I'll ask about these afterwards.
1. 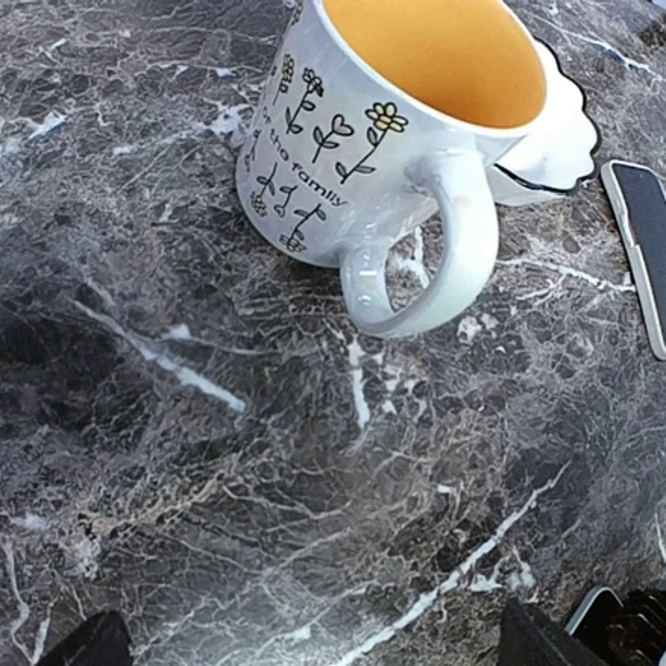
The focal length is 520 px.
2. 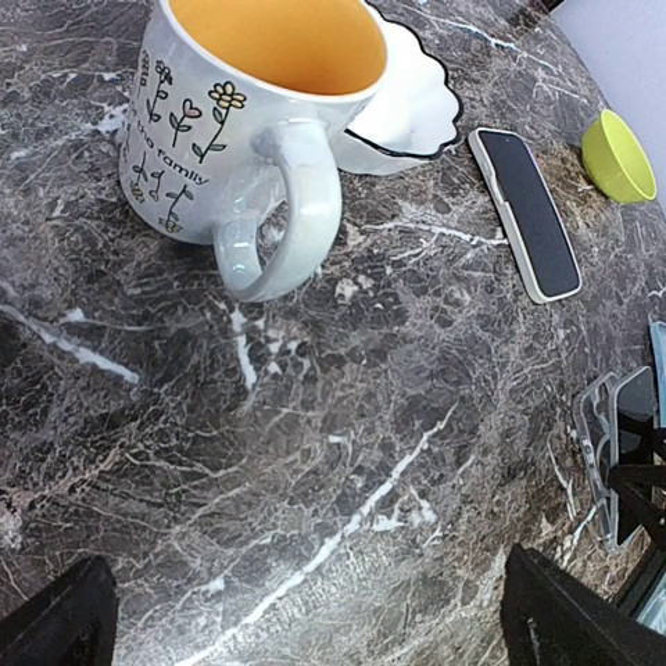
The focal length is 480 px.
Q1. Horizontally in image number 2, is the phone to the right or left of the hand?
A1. right

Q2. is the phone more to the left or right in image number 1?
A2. right

